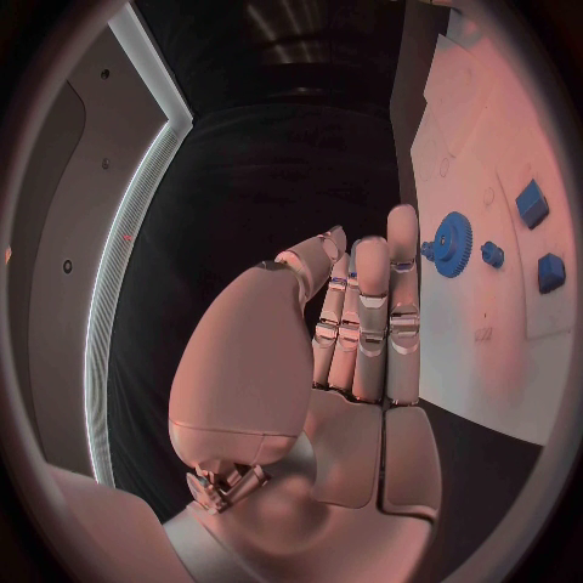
Q: What's the distance between point (x=222, y=278) and point (x=202, y=125)?
1: 135 centimetres 2: 256 centimetres
A: 1
Q: Which is closer to the camera if you compare point (x=309, y=131) and point (x=156, y=388)?
1: point (x=309, y=131) 2: point (x=156, y=388)
A: 2
Q: How far away from the viewer does point (x=202, y=125) sit?
1: 50 centimetres 2: 108 centimetres
A: 2
Q: Which is farther away in this picture, point (x=431, y=216) or point (x=222, y=278)?
1: point (x=222, y=278) 2: point (x=431, y=216)
A: 1
Q: is point (x=157, y=403) nearer to camera compared to point (x=239, y=115)
1: No 2: Yes
A: 2
Q: How far are point (x=156, y=388) and point (x=157, y=403) from each other?
1: 13 centimetres 2: 4 centimetres 3: 22 centimetres 4: 7 centimetres
A: 4
